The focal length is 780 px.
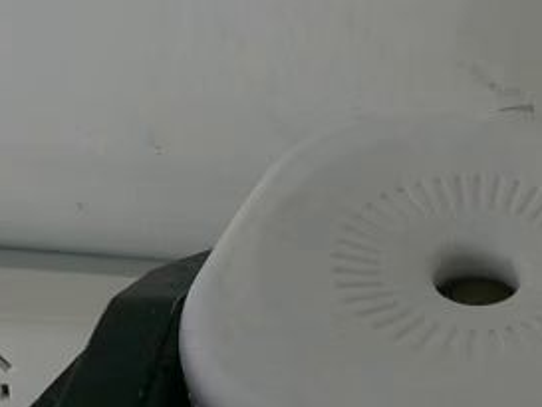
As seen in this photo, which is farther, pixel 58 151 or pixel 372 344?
pixel 58 151

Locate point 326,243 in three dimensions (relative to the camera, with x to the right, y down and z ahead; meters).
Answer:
(0.006, 0.004, 0.076)

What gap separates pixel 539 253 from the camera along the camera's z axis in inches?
2.89

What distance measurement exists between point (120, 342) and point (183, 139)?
126mm

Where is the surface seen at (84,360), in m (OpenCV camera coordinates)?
(-0.016, 0.014, 0.073)

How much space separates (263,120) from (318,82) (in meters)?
0.02

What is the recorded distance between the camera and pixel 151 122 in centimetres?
19.2

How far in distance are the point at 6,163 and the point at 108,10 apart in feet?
0.19

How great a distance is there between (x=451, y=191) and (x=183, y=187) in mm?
136

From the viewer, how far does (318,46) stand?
0.17m

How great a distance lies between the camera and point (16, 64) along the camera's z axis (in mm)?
180

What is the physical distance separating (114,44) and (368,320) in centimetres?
12.2

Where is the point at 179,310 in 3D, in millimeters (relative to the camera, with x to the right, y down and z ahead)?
(-9, 11, 79)

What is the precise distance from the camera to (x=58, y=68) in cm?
18.0

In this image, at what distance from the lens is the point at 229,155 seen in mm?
201

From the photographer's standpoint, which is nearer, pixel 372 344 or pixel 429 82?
pixel 372 344

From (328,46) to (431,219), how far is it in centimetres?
10.0

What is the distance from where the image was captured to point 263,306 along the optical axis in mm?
71

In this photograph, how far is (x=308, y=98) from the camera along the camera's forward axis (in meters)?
0.18

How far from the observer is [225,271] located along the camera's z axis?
75mm

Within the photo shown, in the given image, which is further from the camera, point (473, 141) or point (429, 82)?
point (429, 82)
